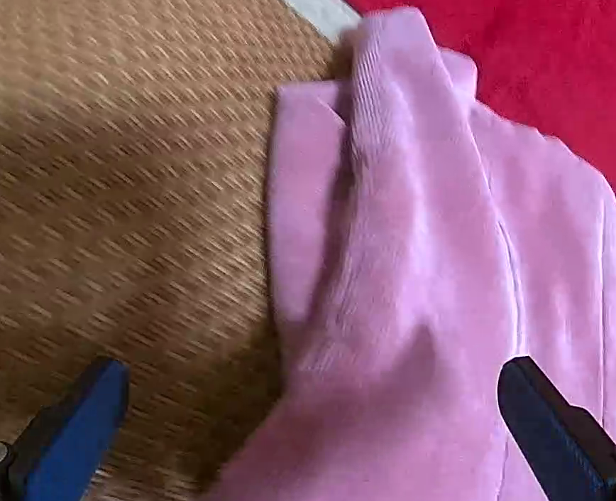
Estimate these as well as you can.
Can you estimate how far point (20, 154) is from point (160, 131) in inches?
2.1
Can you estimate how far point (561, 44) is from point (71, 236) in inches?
18.0
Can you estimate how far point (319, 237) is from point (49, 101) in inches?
4.6
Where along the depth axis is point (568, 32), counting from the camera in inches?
13.7
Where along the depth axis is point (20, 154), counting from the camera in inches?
4.8
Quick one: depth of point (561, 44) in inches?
14.0
